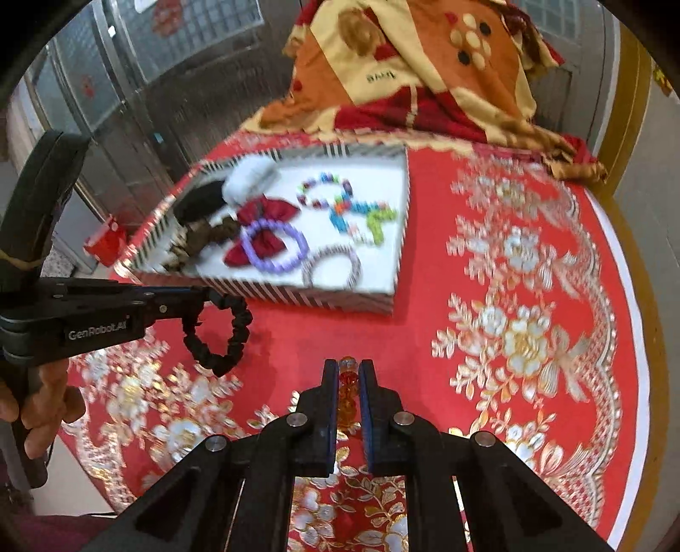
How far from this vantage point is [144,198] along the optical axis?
4.017 feet

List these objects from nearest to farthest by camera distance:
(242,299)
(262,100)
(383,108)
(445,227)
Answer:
(242,299), (445,227), (383,108), (262,100)

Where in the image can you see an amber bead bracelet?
(347,382)

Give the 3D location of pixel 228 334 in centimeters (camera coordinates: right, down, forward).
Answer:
(-10.6, 3.1, 22.6)

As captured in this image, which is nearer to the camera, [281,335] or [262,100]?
[281,335]

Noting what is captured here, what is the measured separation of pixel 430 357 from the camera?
0.637 feet

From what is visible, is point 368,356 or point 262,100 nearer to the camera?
point 368,356

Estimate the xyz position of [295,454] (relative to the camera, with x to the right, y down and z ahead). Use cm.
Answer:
(-1.4, 4.5, 6.7)

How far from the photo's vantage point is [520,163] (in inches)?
12.42

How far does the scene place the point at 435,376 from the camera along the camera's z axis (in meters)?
0.19

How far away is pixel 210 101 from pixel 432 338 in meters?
1.04

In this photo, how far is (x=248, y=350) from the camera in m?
0.22

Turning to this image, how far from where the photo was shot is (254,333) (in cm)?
22.5

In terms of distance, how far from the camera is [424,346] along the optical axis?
19.9 centimetres

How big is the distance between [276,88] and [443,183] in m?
0.68

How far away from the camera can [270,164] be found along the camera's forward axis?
1.042ft

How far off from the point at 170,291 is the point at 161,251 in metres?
0.22

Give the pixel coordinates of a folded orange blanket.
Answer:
(425, 72)

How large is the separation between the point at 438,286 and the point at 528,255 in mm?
119
